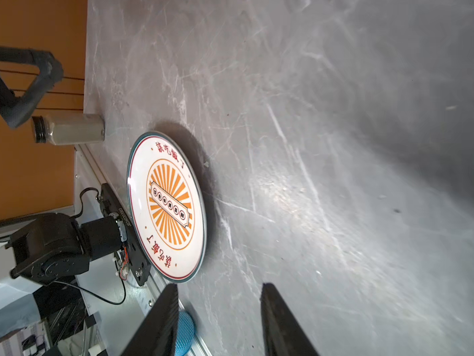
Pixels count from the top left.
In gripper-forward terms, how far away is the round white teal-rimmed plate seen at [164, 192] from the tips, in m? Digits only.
0.188
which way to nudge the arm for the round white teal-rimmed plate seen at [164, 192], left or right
left
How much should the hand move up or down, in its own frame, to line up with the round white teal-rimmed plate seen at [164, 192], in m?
0.074 down
